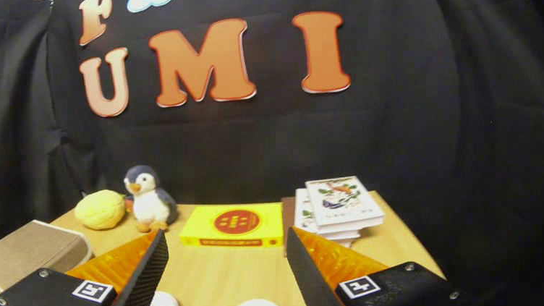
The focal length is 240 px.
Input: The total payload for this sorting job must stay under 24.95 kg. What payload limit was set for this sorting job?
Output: The total payload must stay under 24.95 kg.
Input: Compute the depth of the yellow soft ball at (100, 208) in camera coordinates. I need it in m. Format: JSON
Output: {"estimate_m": 0.546}
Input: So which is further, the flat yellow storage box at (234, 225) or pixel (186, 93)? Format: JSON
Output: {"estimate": "pixel (186, 93)"}
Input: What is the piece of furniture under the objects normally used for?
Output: It is a table, normally used for holding things or working on.
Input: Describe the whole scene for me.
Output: A light wooden table holds a penguin plush, a lumpy yellow item, a flat yellow box with a red design, and a stack of white items with pictures on top. Behind it hangs a black cloth with large orange letters on it. Two dark gripper fingers with orange parts and square markers reach in from the bottom.
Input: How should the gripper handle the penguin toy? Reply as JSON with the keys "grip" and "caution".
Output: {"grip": "close gently around the body", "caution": "avoid pulling on the beak or wings"}
